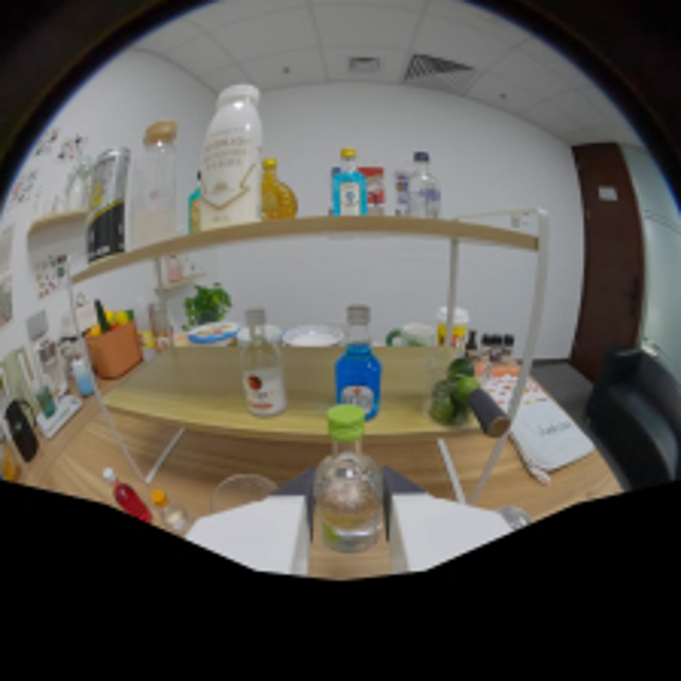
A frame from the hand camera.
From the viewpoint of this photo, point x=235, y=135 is 0.14 metres away.
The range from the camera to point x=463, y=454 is 0.37 metres.
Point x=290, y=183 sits 1.72 metres from the camera.
